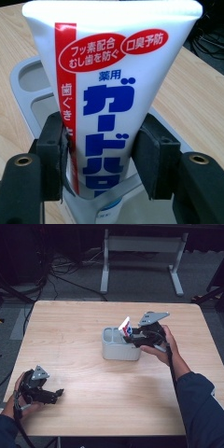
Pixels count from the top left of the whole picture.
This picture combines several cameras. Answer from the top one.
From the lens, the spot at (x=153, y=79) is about 7.1 cm away.
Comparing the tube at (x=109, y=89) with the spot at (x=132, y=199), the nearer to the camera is the tube at (x=109, y=89).
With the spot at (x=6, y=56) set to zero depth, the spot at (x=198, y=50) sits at 144.9 cm.
